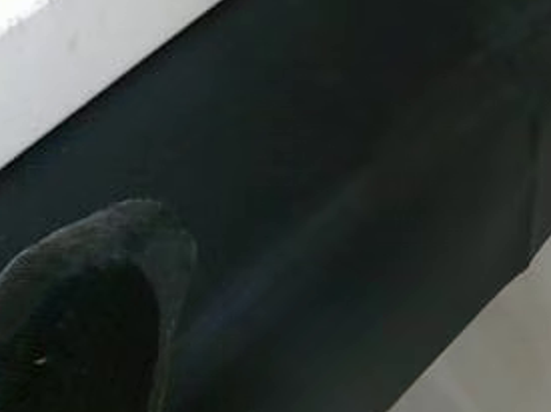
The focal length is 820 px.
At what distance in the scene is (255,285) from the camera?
0.19 m

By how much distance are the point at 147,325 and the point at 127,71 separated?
0.14 metres

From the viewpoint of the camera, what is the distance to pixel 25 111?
0.20 metres

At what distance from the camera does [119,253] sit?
8.8 centimetres

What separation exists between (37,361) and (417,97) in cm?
14.6

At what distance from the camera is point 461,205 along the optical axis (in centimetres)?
20.9

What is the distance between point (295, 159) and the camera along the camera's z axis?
0.647ft

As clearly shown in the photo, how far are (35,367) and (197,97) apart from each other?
0.14 metres

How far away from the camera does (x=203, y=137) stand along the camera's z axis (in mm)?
203

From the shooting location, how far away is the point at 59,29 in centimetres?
18.8

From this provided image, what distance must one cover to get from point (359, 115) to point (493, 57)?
0.04 m

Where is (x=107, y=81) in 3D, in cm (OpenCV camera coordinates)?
(-4.2, -3.2, 21.3)

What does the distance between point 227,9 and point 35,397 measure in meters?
0.17

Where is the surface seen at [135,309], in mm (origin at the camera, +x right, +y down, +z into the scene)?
(-14, 10, 88)

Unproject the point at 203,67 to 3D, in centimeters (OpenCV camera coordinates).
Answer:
(-1.8, -3.6, 21.4)

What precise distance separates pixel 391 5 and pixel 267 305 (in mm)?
88

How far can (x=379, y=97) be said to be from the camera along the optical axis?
0.20 metres

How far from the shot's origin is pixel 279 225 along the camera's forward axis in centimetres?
19.1
